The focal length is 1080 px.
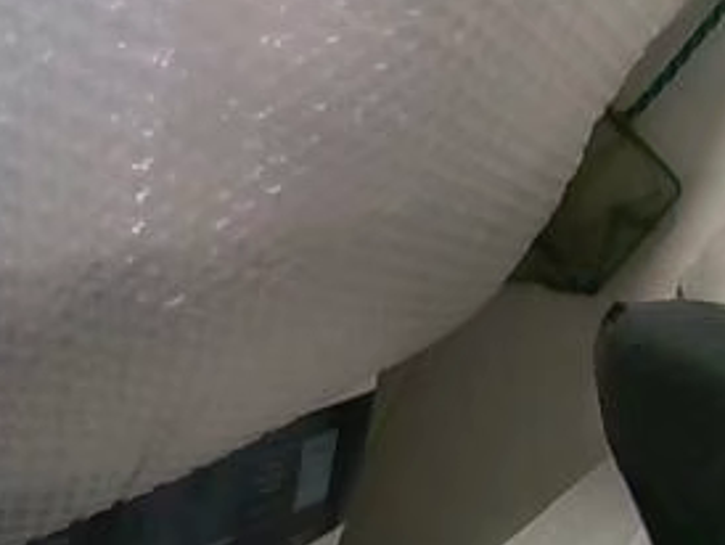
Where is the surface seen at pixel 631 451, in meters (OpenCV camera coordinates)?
(0.023, 0.016, 0.100)

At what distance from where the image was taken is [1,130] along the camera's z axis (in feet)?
0.749

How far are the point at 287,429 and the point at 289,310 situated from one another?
15.0 centimetres

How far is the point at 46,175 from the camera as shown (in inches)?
9.55

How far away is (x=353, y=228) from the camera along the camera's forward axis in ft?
1.126

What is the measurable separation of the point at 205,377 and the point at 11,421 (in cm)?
6.7

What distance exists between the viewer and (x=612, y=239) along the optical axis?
21.63 inches

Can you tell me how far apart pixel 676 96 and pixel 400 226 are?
0.223 m

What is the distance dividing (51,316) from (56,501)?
96mm

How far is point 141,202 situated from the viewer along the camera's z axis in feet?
0.873

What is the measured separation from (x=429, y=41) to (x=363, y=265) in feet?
0.283

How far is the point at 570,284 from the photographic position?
572mm

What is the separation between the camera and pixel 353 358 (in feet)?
1.372

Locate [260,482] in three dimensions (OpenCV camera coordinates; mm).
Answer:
(-48, 96, 486)

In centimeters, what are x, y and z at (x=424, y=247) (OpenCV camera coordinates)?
(2.0, -0.8, 38.9)

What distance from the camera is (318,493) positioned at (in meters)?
0.523

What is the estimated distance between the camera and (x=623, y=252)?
549mm

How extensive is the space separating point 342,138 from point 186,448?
0.130 metres
